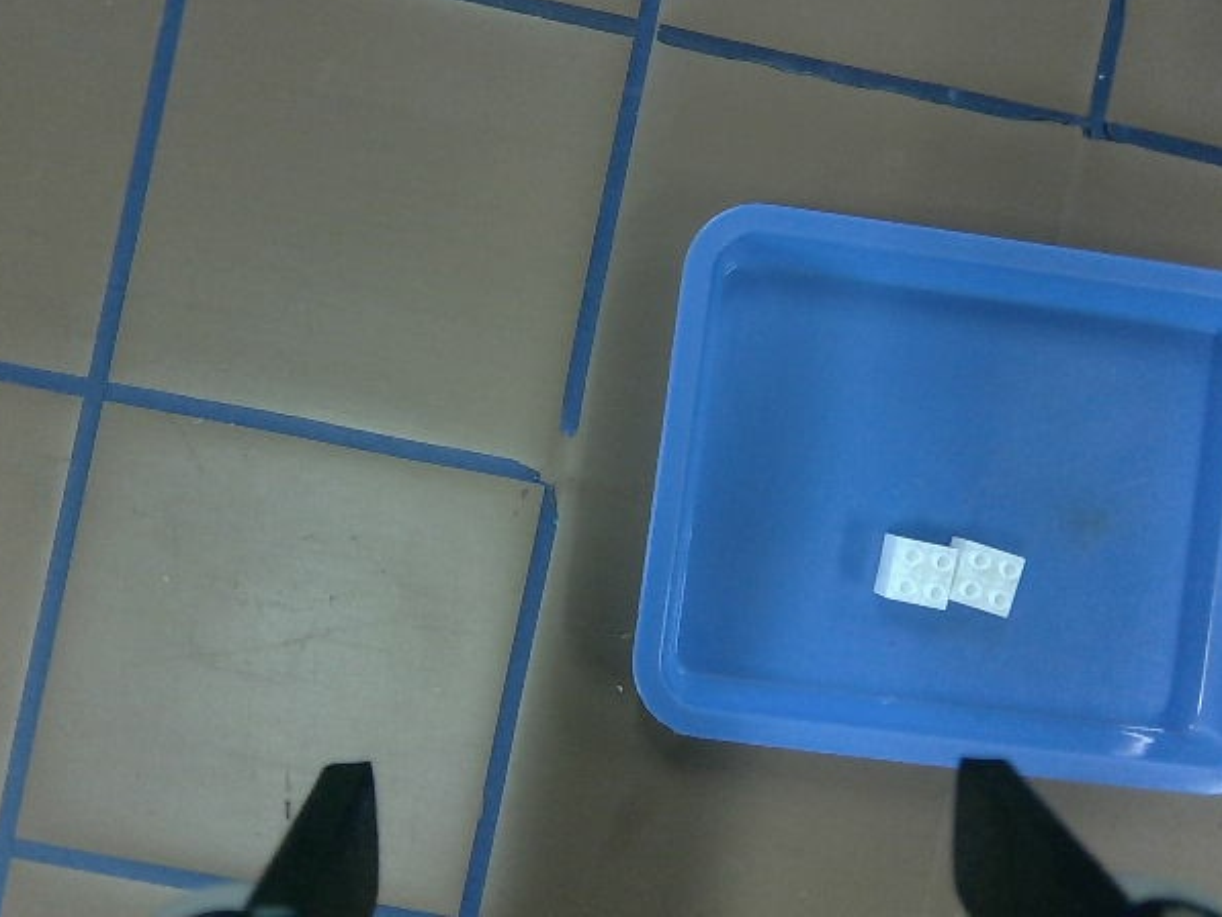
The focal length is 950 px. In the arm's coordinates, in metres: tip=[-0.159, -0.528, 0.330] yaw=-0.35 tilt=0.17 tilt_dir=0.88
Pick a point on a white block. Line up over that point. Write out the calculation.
White block: pixel (915, 570)
Where the gripper would land: (591, 569)
Error right in the image ~ 0.164 m
Error up in the image ~ -0.002 m
Image right, in the arm's axes = (cos(yaw), sin(yaw)) = (cos(-0.35), sin(-0.35)) = (0.939, -0.343)
Image up, in the arm's axes = (-sin(yaw), cos(yaw)) = (0.343, 0.939)
Move = error right * image right + error up * image up = 0.164 * (0.939, -0.343) + (-0.002) * (0.343, 0.939) = (0.153, -0.058) m
New position = tip + move = (-0.159, -0.528) + (0.153, -0.058) = (-0.006, -0.586) m
Distance to move = sqrt(0.153**2 + (-0.058)**2) = 0.164 m
Lined up before moving (within 0.02 m)? 0.164 >= 0.02, so no
